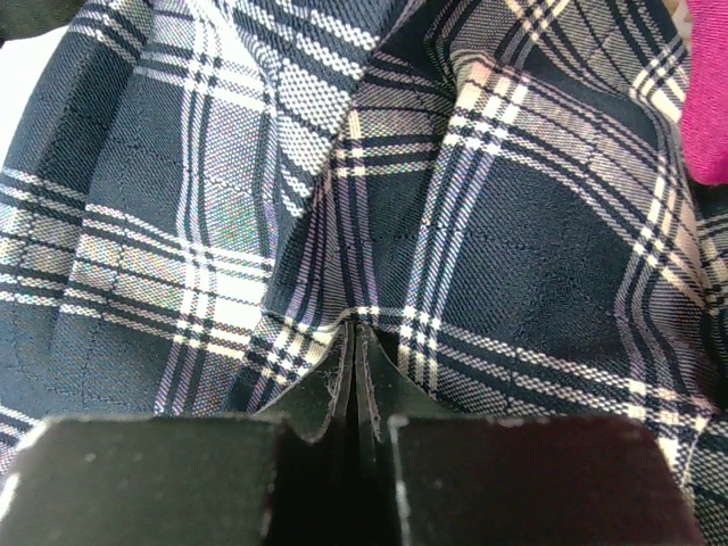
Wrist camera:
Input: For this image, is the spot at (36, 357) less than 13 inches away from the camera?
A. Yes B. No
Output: A
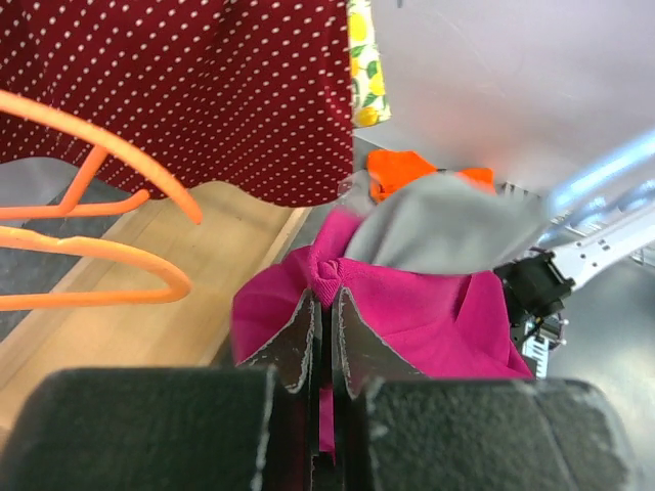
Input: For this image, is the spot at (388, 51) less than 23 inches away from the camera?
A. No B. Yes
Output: A
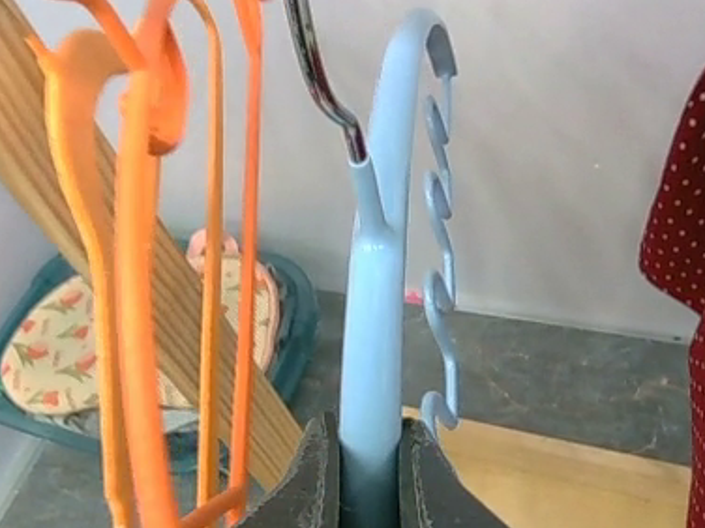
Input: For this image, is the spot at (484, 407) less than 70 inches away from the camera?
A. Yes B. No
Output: A
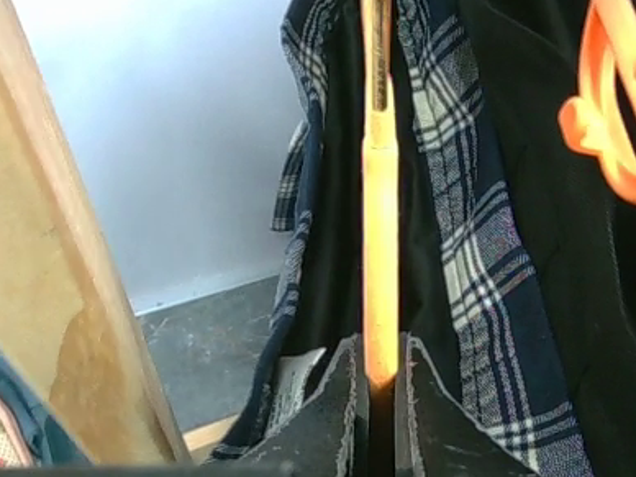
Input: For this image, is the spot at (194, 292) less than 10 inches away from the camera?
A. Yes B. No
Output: B
